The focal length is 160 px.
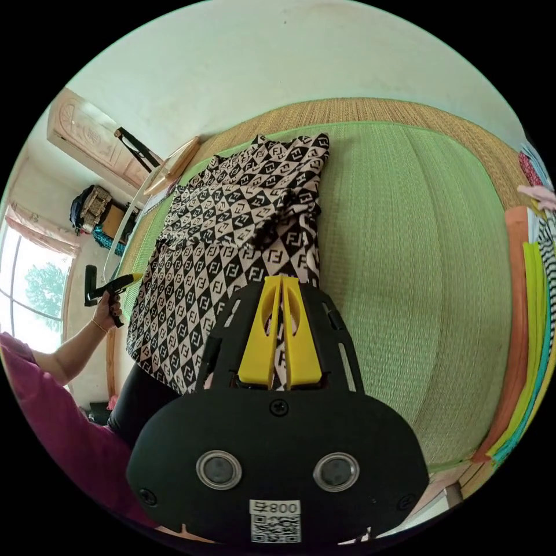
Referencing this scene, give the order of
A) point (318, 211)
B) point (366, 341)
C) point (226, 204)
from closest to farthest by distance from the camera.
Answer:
1. point (366, 341)
2. point (318, 211)
3. point (226, 204)

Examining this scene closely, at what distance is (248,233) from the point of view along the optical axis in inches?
12.29

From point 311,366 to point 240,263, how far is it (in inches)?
11.28

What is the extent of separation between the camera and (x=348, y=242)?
0.262 metres

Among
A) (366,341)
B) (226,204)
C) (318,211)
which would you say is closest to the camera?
(366,341)

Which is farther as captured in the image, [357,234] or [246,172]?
[246,172]

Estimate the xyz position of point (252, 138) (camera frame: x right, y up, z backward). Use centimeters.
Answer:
(-11.6, 59.5, -50.8)

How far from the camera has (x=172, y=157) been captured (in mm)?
794

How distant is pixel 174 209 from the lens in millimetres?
528

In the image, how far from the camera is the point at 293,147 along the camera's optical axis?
1.094 feet

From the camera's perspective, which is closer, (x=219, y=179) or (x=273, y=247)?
(x=273, y=247)

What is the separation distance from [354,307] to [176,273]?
47.0cm

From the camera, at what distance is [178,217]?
18.84 inches

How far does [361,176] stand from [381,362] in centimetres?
35.5

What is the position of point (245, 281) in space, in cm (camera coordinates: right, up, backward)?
(-6.9, 0.4, -30.7)

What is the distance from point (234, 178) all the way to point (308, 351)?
19.67 inches

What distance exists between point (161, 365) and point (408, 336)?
0.551 metres

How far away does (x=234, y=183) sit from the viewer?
0.407 meters

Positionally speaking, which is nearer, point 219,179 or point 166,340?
point 166,340

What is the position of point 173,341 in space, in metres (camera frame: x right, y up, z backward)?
(-0.274, -0.149, -0.346)

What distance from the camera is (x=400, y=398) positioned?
0.522 feet

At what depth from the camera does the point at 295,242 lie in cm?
29.0

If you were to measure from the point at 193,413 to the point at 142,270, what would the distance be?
813 millimetres
